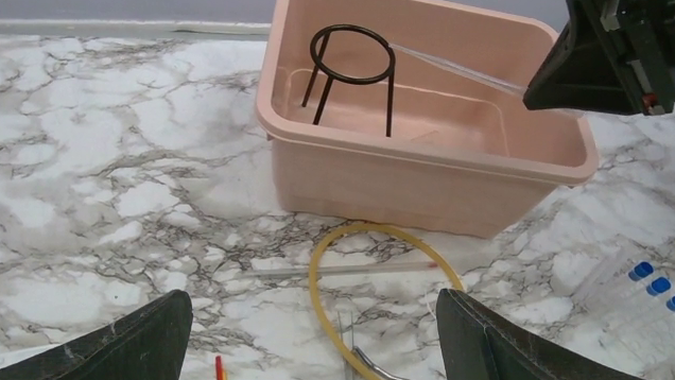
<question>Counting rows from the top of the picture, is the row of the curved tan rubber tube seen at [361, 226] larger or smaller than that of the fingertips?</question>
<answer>The row number is smaller for the curved tan rubber tube seen at [361, 226].</answer>
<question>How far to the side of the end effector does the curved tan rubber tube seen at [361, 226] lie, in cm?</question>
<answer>About 3.3 cm right, I think.</answer>
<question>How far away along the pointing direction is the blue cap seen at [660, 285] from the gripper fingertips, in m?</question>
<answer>Roughly 0.149 m.</answer>
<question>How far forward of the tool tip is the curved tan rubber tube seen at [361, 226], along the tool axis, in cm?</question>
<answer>24.2 cm from the fingertips.</answer>
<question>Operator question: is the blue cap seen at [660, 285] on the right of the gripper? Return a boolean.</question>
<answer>True</answer>
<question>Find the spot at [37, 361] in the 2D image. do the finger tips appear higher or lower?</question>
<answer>In the 2D image, the finger tips appear higher than the spot at [37, 361].</answer>
